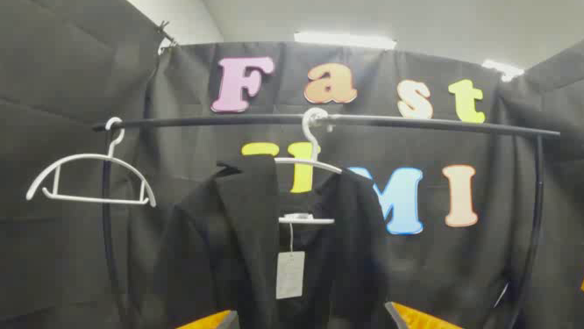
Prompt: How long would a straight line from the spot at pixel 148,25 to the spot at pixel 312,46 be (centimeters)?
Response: Approx. 88.9cm

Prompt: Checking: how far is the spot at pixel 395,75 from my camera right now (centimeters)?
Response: Approx. 109.9cm

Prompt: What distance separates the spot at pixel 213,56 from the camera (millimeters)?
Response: Approx. 1245mm

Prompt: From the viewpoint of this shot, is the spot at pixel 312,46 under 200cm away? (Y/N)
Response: Y

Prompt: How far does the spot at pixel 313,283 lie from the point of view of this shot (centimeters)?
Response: Approx. 43.9cm

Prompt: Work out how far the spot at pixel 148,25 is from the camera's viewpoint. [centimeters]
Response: Approx. 118.1cm

